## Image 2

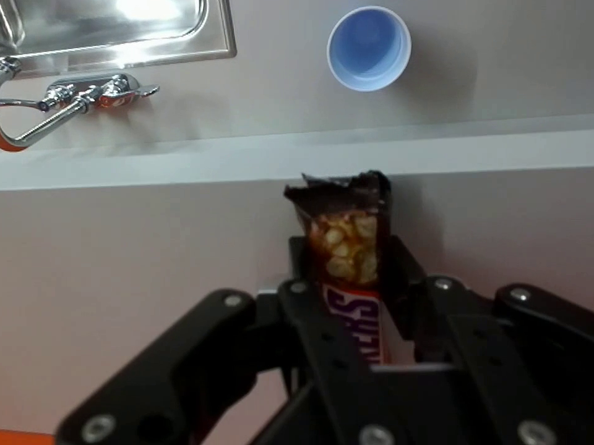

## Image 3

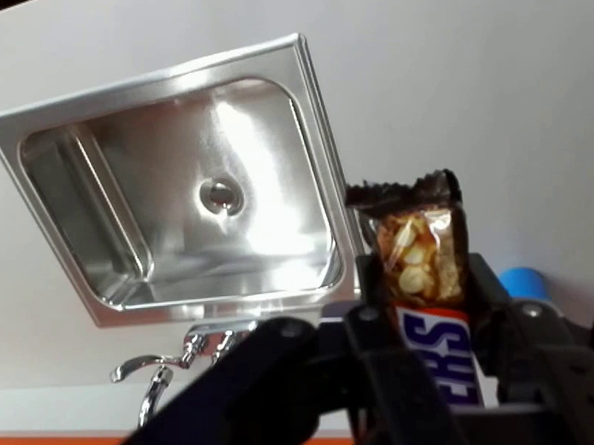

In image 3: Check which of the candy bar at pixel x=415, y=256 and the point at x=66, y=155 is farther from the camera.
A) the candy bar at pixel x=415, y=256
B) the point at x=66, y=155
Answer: B)
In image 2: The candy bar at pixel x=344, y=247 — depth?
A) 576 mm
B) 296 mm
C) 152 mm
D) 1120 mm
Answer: C)
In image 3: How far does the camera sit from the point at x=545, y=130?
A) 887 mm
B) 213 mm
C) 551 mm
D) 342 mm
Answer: C)
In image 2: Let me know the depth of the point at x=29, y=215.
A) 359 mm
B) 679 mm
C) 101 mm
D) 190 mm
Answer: D)
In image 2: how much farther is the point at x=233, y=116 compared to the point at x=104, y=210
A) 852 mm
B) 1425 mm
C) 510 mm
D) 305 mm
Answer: C)
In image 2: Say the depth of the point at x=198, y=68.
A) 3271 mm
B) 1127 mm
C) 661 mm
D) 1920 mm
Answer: C)
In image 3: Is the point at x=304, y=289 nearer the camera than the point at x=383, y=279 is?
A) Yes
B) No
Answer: B)
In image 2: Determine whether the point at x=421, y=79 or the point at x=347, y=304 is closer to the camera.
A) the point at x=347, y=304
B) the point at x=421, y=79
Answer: A)
